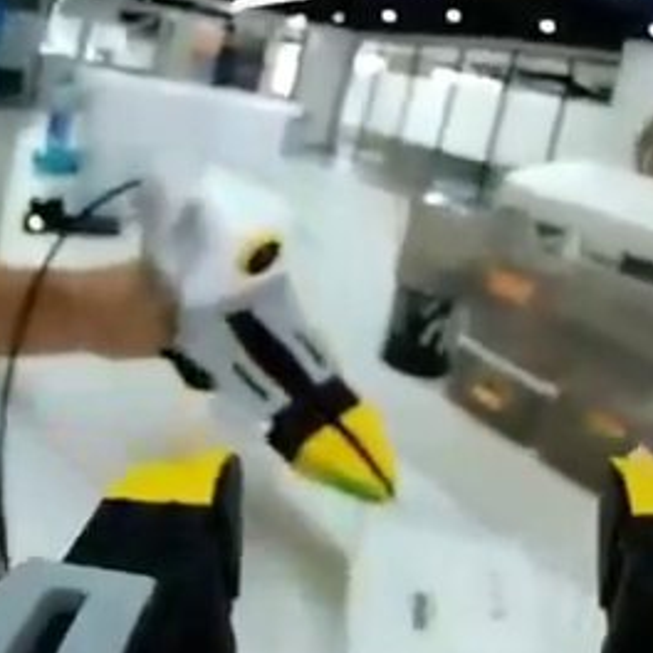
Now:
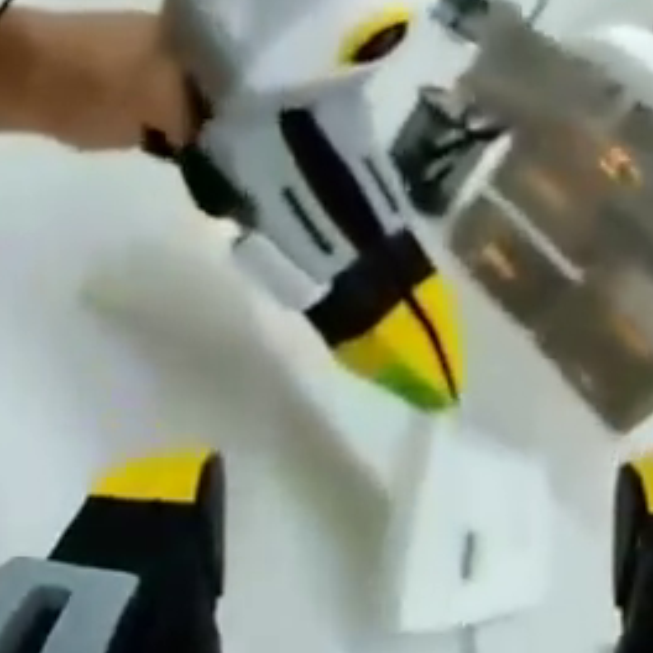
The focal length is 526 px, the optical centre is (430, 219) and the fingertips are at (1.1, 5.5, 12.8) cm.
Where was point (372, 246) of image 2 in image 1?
[302, 392]
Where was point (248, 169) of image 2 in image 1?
[204, 355]
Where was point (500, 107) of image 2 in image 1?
[448, 272]
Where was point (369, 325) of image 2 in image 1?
[299, 445]
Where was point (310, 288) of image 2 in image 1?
[261, 427]
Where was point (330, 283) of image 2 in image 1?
[271, 421]
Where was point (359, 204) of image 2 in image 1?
[292, 365]
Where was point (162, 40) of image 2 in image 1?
[144, 281]
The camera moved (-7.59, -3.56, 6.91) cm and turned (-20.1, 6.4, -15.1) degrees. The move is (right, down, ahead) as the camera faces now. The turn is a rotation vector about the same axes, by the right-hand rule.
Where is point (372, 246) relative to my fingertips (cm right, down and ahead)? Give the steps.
Match in image 1: (302, 392)
Lens distortion: small
Corrected for the turn = (302, 392) rotated by (20.1, -6.4, 15.1) degrees = (227, 160)
Shift in x = 227 - 372 = -145 px
Pixels from centre = 227 - 430 = -203 px
Depth = (focal length * move right - pixels from centre * move ahead) / shift = (526 * (-7.59) - (-203) * 6.91) / (-145) = (-3992.34 - (-1402.73)) / (-145) = -2589.61 / (-145) = 17.9 cm
Right of the camera = (x - centre x) * depth / focal length = (372 - 430) * 17.9 / 526 = -2.0 cm
Down from the camera = (y - centre y) * depth / focal length = (246 - 219) * 17.9 / 526 = 0.9 cm
From the fingertips = (right, down, depth) - fingertips = (-2.0, 0.9, 17.9) - (1.1, 5.5, 12.8) = (-3.1, -4.6, 5.1) cm
Is that point where the fingertips would close? no
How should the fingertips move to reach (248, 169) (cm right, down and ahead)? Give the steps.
Match in image 1: (204, 355)
Lens distortion: too large to triangulate
Depth ~ 15.9 cm
Right of the camera ~ -5.7 cm
Down from the camera ~ -1.6 cm
From the fingertips = (right, down, depth) - fingertips = (-5.7, -1.6, 15.9) - (1.1, 5.5, 12.8) = (-6.8, -7.1, 3.1) cm
Is that point where the fingertips would close? no
